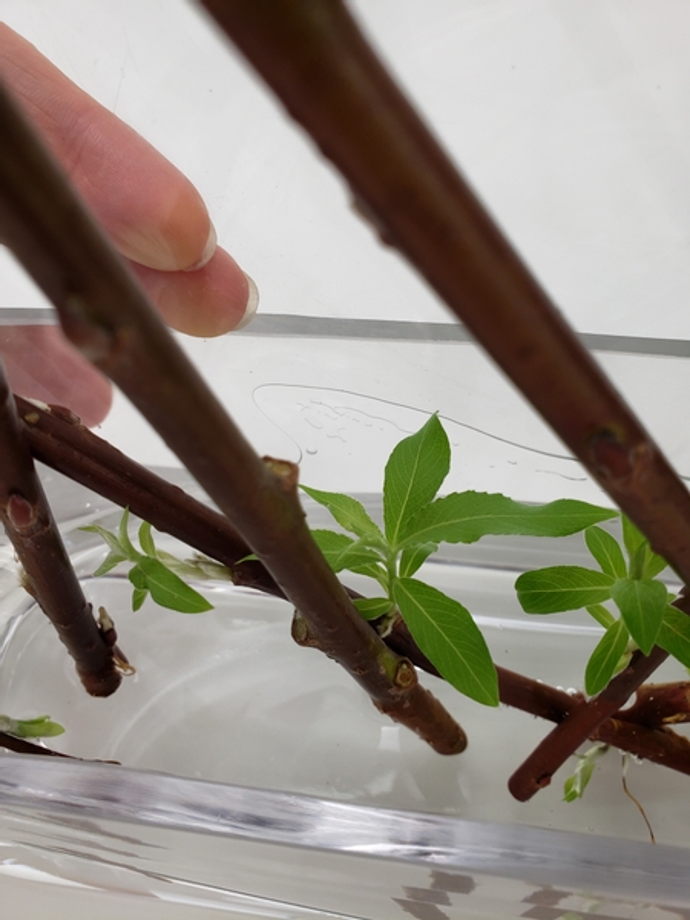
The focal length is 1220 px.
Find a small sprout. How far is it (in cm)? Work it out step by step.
Location: (422, 542)
Edges: (397, 446), (492, 704)
Span in the image = √((492 − 397)² + (704 − 446)²) = 275 px
True span ≈ 5.3 cm
Depth = focal length × true span ÷ span in the image = 1220 × 5.3 ÷ 275 = 23.5 cm
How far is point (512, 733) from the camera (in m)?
0.343
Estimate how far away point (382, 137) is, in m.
0.141
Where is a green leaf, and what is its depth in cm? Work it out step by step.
Location: (499, 519)
Edges: (408, 525), (617, 512)
Span in the image = √((617 − 408)² + (525 − 512)²) = 209 px
True span ≈ 3.9 cm
Depth = focal length × true span ÷ span in the image = 1220 × 3.9 ÷ 209 = 22.8 cm
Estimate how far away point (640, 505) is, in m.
0.173
